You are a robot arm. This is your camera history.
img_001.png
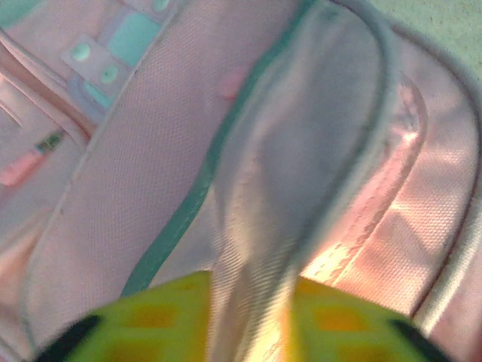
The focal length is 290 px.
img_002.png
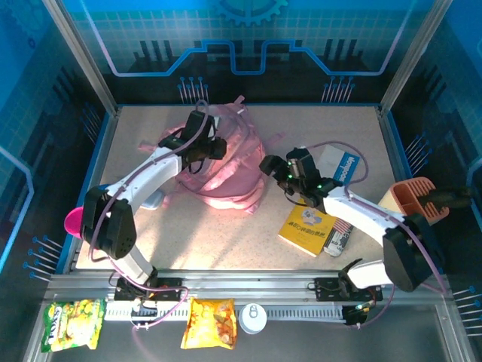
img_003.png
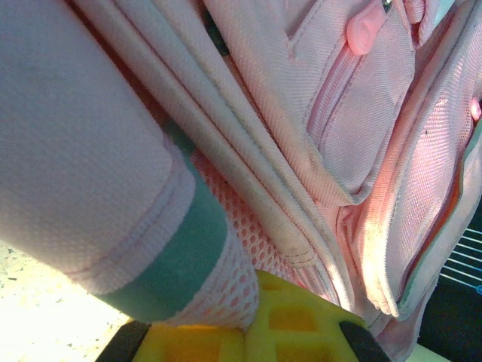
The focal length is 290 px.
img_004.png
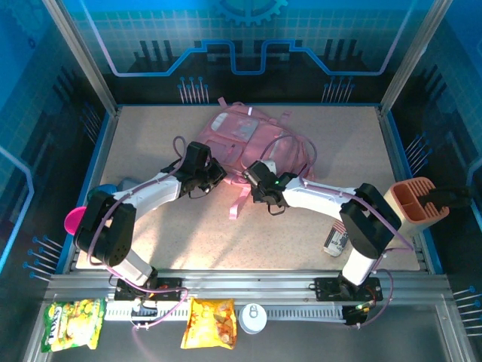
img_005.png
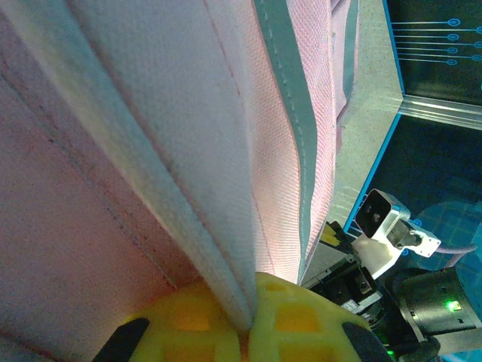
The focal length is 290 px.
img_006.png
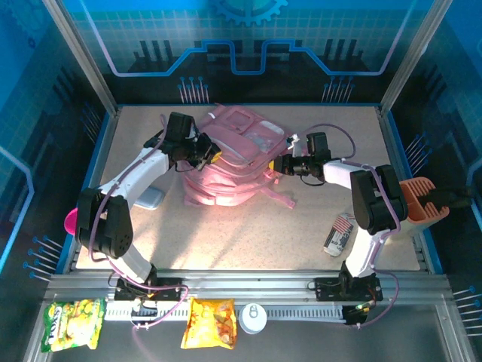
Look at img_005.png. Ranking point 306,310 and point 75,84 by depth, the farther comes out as point 306,310.
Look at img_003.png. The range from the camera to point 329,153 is 11.1 centimeters.
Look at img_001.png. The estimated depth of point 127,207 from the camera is 19.5 centimeters.
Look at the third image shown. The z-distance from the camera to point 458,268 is 61.4 centimeters.
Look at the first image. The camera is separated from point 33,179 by 19.8 centimeters.
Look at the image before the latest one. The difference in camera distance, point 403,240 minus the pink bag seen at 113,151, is 22.2 centimeters.
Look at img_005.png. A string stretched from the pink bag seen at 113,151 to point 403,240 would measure 28.7 centimeters.
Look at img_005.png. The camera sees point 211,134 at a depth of 6.1 centimeters.
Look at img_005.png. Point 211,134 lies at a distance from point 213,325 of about 4.0 centimeters.
